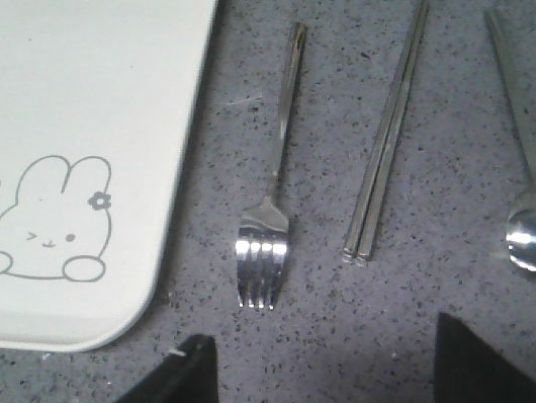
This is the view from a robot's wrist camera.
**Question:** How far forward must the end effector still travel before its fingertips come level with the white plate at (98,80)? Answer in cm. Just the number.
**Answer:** 20.8

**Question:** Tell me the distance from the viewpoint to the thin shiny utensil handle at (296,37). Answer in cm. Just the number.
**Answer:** 30.9

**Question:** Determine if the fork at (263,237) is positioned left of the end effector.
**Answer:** Yes.

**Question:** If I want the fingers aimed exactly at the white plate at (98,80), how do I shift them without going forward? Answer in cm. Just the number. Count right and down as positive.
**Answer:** [-13.4, -5.0]

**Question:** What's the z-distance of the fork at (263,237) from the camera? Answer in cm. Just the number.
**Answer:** 24.7

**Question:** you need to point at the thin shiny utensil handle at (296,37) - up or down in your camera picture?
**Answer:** up

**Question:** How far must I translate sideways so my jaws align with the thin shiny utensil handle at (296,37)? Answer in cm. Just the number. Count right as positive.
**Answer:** -1.9

